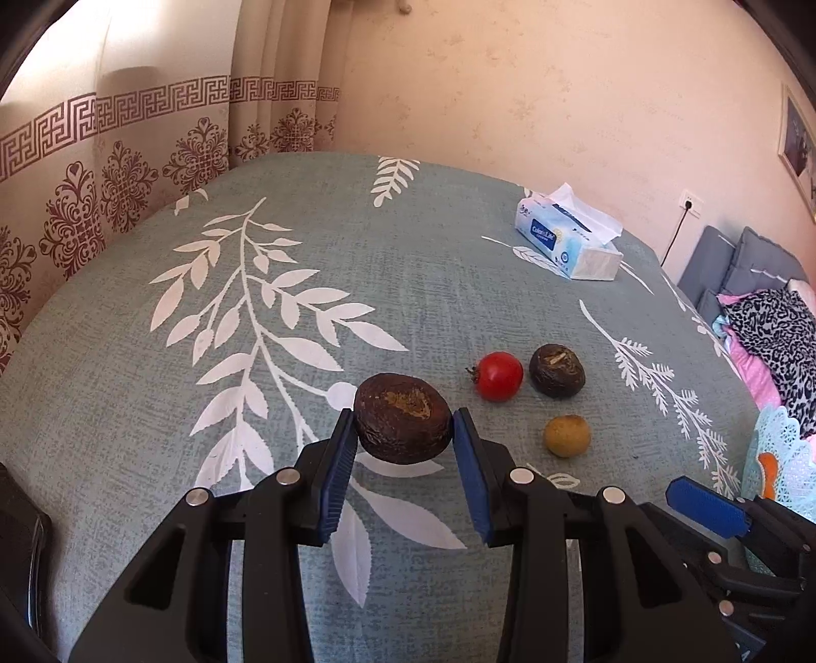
[request] What width must the gripper clear to close on the dark brown fruit? Use centimetres. Reply in plain English.
[reply] To grasp the dark brown fruit, the gripper must open about 3.6 cm.
[request] From the camera, how far is the dark brown fruit? Use centimetres. Reply in plain English.
[reply] Measured from the camera, the dark brown fruit is 11.2 cm away.
